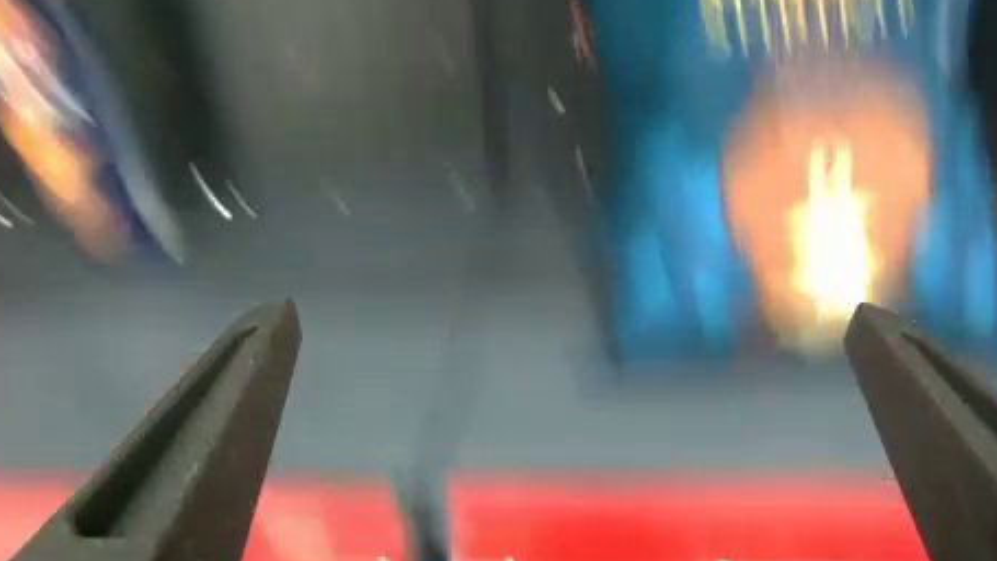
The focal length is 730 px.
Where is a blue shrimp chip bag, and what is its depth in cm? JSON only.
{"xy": [800, 202], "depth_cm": 29.5}
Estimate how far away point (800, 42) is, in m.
0.30
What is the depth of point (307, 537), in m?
0.29
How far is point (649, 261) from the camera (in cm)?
31.2
